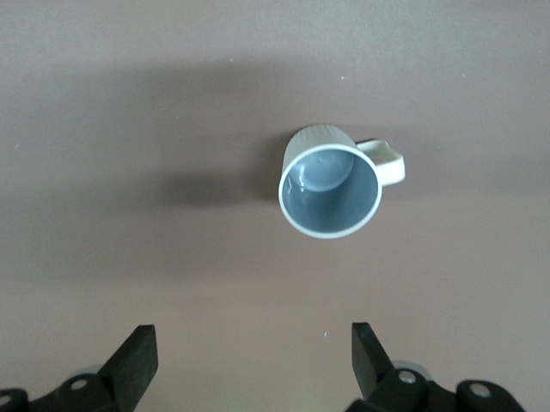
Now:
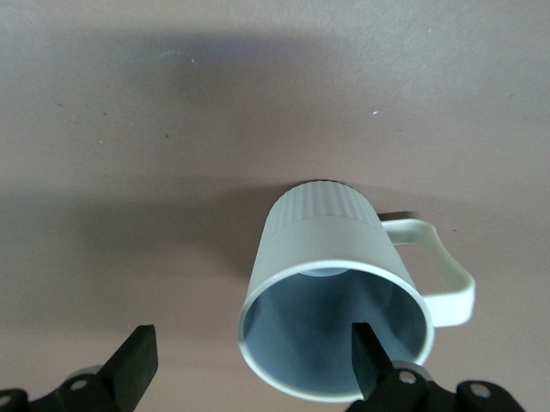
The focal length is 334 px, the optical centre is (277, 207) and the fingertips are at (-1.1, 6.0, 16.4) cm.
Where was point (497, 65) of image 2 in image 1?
[409, 40]
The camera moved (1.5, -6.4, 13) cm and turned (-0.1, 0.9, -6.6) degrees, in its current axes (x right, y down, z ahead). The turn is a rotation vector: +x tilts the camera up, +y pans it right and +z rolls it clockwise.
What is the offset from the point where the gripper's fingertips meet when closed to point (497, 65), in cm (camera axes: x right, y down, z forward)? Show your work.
Same point in image 1: (409, 40)
Lens distortion: small
Without the rotation = (409, 40) rotated by (0.1, -0.9, 6.6) degrees = (421, 56)
Disparity in x = 421 - 497 = -76 px
Pixels from centre = 421 - 277 = 144 px
Depth = (focal length * move right - pixels from centre * move ahead) / disparity = (334 * 1.5 - 144 * 13) / (-76) = (501 - 1872) / (-76) = -1371 / (-76) = 18.0 cm
Right of the camera ≈ 12.0 cm
Down from the camera ≈ -7.8 cm
Offset = (right, down, depth) - fingertips = (12.0, -7.8, 18.0) - (-1.1, 6.0, 16.4) = (13.1, -13.8, 1.6) cm
Between the fingers? no
